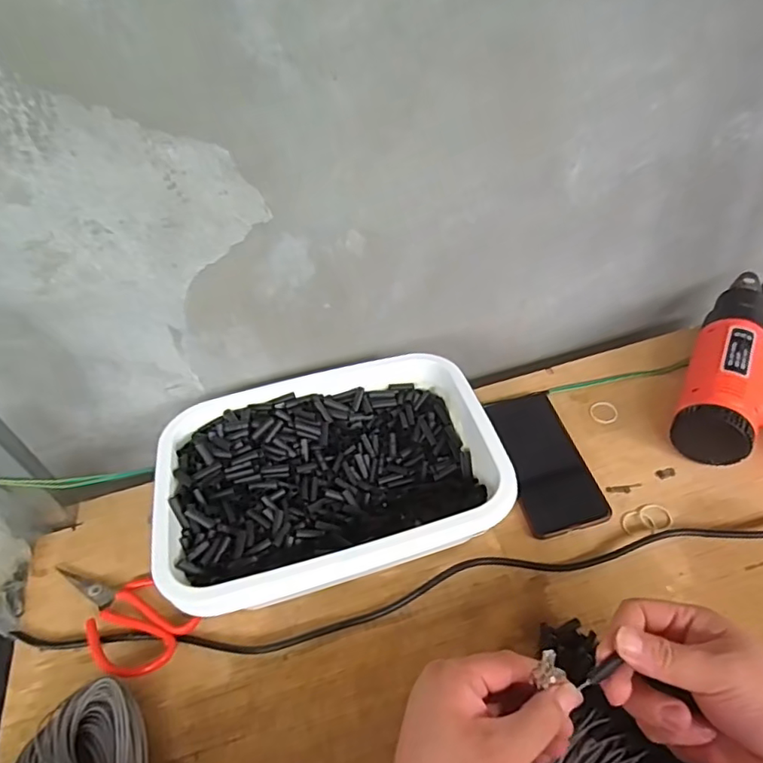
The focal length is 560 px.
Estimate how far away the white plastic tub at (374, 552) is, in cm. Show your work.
Edges: (151, 564), (509, 456)
True span ≈ 35.0 cm
Span in pixels = sqrt((509 - 151)^2 + (564 - 456)^2) = 374 px
Distance = focal length * true span / span in pixels = 560 * 35.0 / 374 = 52.4 cm
